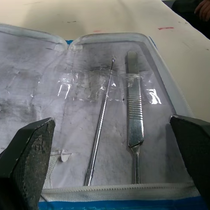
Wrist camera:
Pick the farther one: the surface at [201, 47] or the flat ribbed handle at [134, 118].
The surface at [201, 47] is further.

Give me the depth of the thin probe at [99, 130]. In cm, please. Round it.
It's 10 centimeters away.

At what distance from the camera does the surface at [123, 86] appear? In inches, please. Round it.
About 5 inches from the camera.

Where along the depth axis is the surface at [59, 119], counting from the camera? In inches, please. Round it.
Depth: 4 inches.

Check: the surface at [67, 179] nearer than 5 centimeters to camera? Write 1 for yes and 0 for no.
0

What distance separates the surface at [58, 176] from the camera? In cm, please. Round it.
The depth is 8 centimeters.

